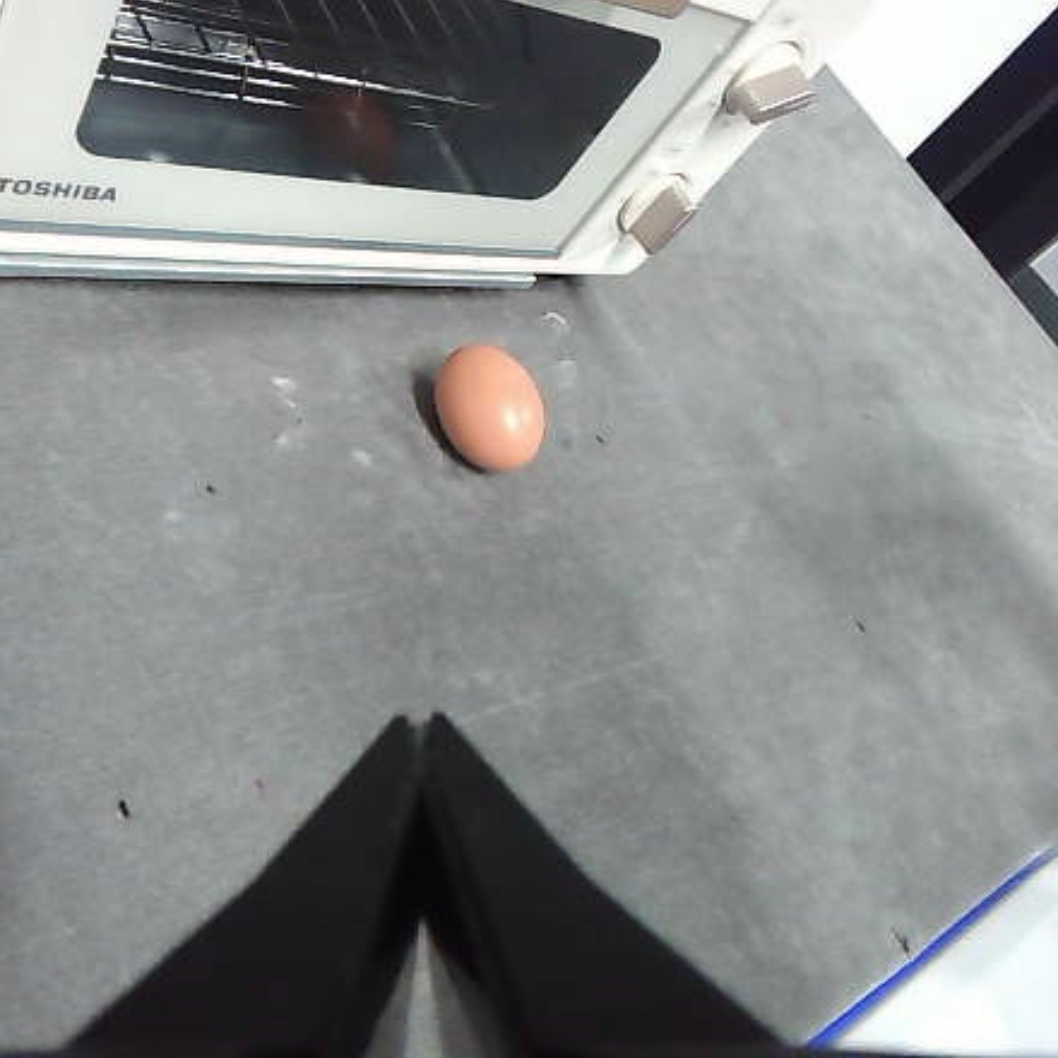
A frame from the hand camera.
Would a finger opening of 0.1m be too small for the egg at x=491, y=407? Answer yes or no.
no

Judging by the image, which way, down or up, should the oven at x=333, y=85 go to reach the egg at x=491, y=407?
down

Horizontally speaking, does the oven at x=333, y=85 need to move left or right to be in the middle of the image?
right

